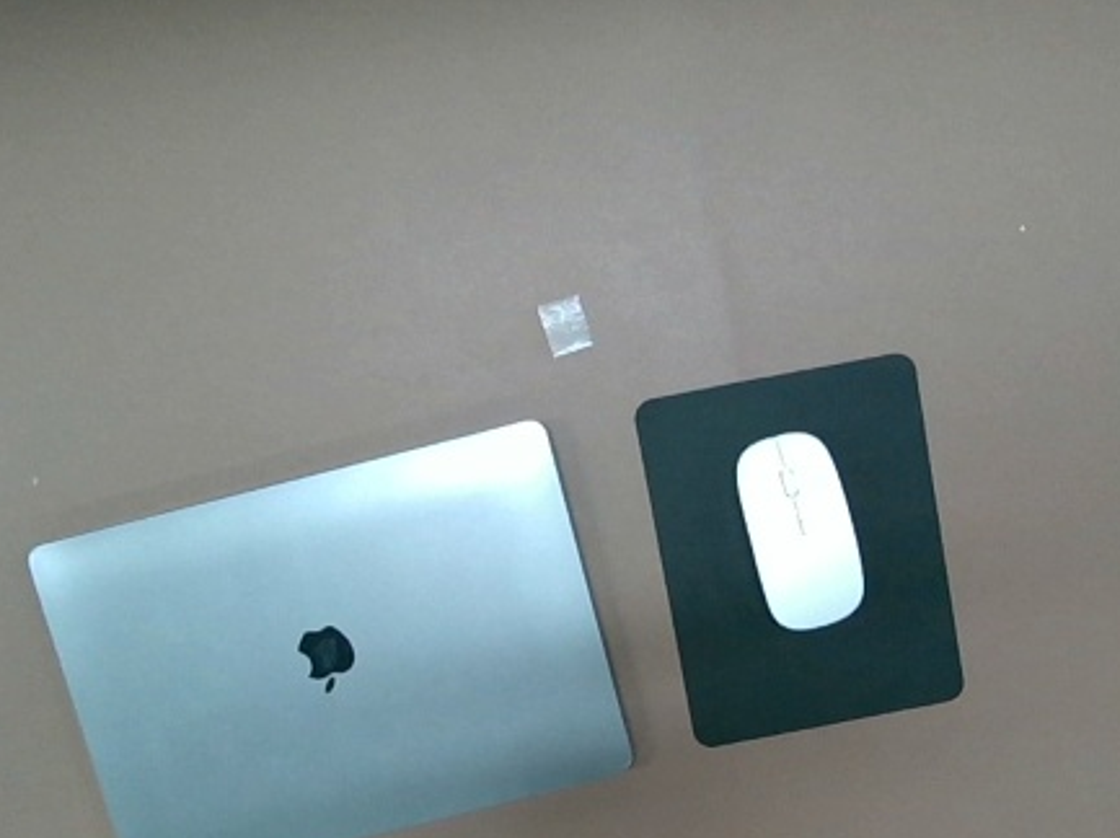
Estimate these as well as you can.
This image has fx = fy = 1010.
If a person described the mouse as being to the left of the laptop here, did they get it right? no
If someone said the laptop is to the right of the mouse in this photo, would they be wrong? yes
